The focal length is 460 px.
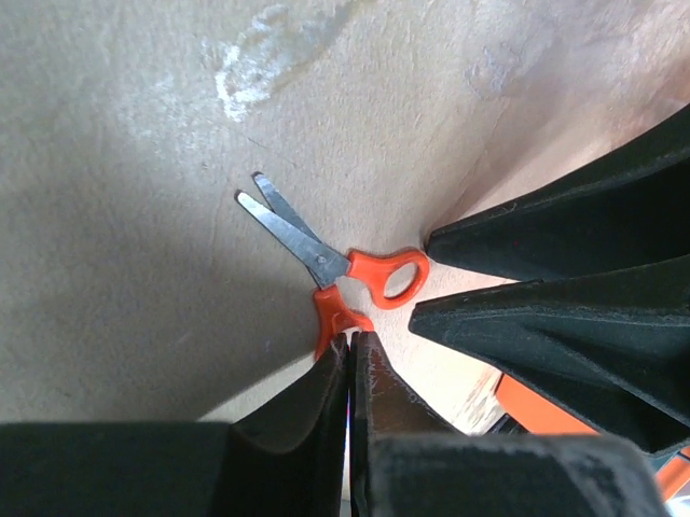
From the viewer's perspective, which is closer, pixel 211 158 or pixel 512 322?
pixel 211 158

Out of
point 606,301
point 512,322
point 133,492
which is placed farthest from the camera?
point 512,322

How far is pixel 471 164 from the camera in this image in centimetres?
15.5

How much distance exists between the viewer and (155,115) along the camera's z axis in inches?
3.12

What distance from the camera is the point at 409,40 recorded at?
0.108m

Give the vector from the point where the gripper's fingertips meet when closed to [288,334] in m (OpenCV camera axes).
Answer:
(-0.021, -0.004, -0.013)

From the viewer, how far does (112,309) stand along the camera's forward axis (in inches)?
3.66

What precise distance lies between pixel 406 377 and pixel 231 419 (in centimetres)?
10.2

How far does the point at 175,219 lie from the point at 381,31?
5.9 centimetres

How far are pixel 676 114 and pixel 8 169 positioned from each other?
144 mm

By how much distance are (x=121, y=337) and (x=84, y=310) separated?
1.1cm

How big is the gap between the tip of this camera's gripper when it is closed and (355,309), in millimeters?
11

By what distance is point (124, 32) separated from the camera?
0.070 metres

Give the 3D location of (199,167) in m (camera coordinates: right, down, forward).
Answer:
(-0.027, -0.017, 0.090)

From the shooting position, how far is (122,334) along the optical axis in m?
0.097

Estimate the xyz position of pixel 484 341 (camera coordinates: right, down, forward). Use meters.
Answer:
(0.042, 0.025, 0.134)

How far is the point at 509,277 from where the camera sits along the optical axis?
15.8 cm

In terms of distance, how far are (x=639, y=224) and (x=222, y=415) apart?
0.130 meters

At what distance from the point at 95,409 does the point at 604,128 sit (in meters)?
0.243

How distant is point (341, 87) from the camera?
10.1 cm

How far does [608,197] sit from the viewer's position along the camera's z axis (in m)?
0.120

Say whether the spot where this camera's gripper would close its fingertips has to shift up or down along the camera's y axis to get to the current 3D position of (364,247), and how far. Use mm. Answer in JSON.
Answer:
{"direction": "up", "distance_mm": 30}

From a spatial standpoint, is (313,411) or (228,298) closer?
(313,411)

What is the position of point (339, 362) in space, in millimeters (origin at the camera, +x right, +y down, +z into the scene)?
(-1, 26, 114)

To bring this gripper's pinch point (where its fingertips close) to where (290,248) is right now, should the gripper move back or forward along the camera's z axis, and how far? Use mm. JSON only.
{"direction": "back", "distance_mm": 31}

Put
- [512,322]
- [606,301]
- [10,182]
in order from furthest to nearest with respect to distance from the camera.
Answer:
[512,322]
[606,301]
[10,182]

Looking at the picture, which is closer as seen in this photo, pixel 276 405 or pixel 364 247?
pixel 276 405
